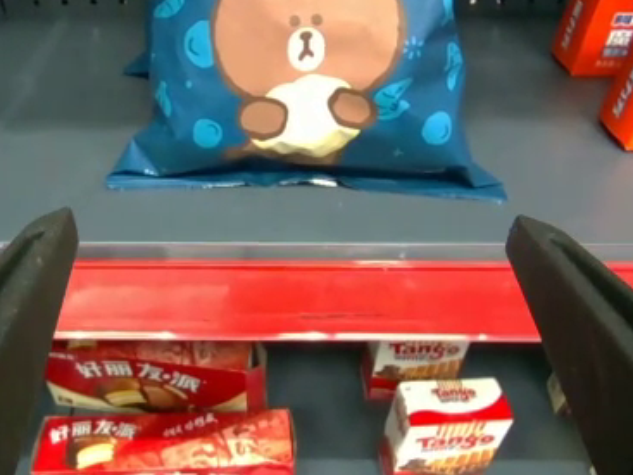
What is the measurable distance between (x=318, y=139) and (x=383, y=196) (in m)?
0.055

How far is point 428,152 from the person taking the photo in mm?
299

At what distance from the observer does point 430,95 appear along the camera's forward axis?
284 mm

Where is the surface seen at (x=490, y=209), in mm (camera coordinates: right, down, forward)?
(92, -15, 313)

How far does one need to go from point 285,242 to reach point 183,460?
0.318m

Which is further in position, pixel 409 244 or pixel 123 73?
pixel 123 73

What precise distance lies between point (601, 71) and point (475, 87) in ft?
0.309

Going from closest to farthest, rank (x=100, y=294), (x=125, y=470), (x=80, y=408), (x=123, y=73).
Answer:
(x=100, y=294) < (x=123, y=73) < (x=125, y=470) < (x=80, y=408)

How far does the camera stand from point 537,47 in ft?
1.530

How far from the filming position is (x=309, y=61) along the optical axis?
0.871ft

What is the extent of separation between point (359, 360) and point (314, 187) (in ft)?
1.440

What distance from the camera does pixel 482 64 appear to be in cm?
44.0

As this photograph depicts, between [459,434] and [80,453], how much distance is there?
1.162 ft

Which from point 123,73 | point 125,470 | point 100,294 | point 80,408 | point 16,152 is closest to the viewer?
point 100,294

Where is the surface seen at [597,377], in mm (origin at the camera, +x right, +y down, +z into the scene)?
(45, 23, 97)

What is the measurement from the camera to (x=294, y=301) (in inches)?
11.09

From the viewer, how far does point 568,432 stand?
2.212 ft

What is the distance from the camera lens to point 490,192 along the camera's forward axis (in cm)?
32.3

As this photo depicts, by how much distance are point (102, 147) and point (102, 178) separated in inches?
1.25

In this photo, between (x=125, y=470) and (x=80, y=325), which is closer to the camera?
(x=80, y=325)

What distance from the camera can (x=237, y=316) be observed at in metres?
0.281

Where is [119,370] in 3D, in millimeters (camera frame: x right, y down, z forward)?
(-213, 144, 589)

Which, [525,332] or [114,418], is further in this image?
[114,418]
